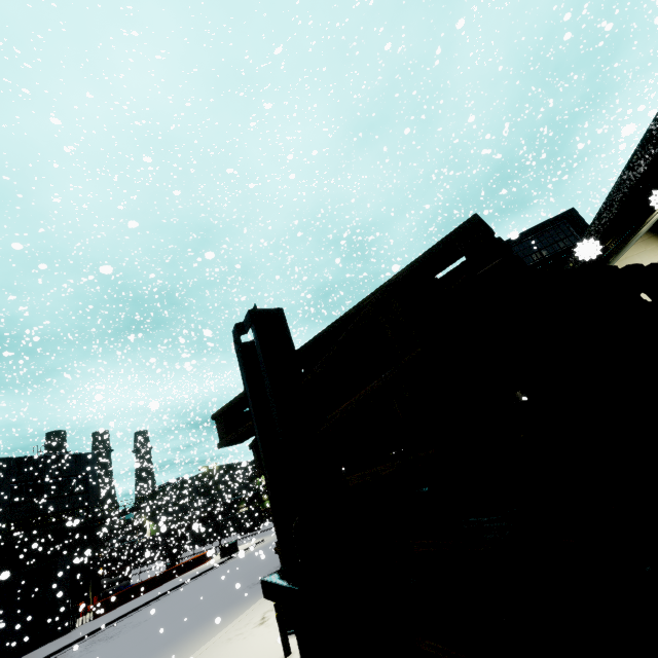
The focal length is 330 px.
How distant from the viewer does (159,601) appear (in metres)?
24.4

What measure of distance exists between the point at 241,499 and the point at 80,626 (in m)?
58.2

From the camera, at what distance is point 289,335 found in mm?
1517

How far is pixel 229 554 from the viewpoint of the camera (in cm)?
3428

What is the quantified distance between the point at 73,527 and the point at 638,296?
46481 millimetres

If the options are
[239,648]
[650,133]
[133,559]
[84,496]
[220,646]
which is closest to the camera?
[650,133]

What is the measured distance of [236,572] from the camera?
2520 cm

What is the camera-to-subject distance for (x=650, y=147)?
294 centimetres

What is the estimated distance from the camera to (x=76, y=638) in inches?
800

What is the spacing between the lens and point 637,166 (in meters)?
3.15

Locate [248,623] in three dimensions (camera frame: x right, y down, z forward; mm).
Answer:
(-2978, 10870, 12141)

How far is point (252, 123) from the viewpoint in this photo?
26.0 feet

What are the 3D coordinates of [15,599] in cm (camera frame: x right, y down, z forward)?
(-2111, 1827, 2219)

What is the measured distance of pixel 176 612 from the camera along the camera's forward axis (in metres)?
19.3

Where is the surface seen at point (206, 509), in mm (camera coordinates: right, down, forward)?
(-28498, 41853, 76312)

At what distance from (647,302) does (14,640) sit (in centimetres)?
3582

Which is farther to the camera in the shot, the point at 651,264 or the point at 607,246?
the point at 607,246

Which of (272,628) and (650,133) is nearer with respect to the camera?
(650,133)

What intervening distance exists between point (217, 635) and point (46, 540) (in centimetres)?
3096

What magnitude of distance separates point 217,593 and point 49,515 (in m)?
23.6

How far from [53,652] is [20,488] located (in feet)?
59.5

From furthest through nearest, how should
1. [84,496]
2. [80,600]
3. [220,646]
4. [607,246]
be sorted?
[84,496] → [80,600] → [220,646] → [607,246]

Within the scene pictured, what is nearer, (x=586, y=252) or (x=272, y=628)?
(x=586, y=252)
